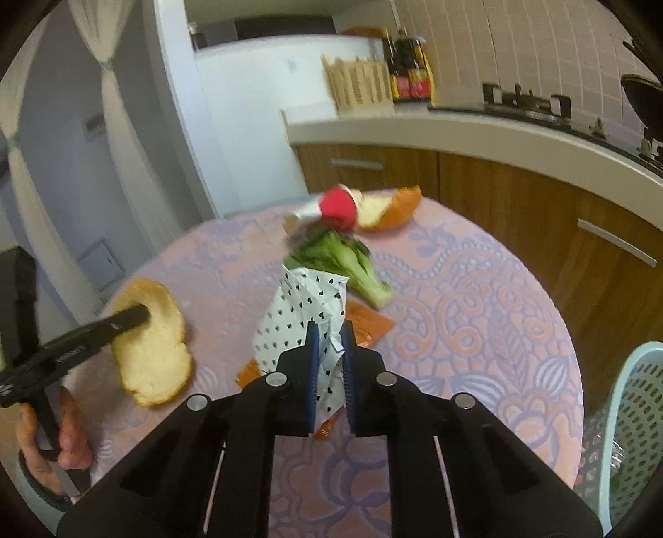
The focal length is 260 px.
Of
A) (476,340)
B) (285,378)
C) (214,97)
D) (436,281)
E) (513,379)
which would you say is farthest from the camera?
(214,97)

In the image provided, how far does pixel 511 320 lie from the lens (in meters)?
0.153

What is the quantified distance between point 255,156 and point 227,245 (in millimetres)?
323

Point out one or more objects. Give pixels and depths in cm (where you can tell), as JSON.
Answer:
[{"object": "orange wrapper", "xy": [369, 327], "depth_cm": 17.9}, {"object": "pale blue mesh basket", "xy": [638, 435]}, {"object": "leafy green vegetable", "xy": [344, 257], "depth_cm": 21.0}, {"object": "wooden counter", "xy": [518, 199], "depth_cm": 26.7}]

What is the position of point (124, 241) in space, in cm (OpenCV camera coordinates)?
(-153.0, -20.7, 142.8)

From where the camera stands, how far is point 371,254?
250 millimetres

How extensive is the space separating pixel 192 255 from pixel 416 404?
365 mm

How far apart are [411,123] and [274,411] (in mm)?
390

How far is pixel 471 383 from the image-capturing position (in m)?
0.129

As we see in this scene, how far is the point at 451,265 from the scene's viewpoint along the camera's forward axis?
0.212 metres

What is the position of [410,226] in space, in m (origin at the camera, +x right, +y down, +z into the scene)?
(0.089, -0.047, 0.272)

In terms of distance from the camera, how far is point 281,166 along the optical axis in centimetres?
60.7

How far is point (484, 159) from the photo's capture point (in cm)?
27.6

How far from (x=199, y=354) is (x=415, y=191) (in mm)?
249

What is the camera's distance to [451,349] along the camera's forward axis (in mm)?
152

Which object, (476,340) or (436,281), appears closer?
(476,340)

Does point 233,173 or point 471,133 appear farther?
point 233,173

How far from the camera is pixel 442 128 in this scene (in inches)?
11.38
